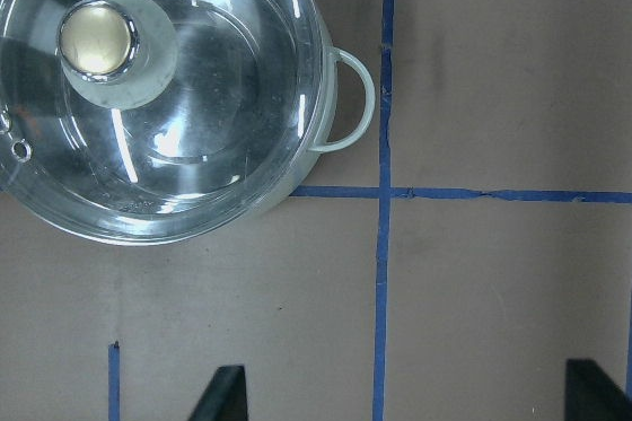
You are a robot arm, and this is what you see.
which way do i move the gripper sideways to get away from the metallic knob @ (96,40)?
right
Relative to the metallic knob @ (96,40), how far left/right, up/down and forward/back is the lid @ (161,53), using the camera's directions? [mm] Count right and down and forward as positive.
25, 1, 25
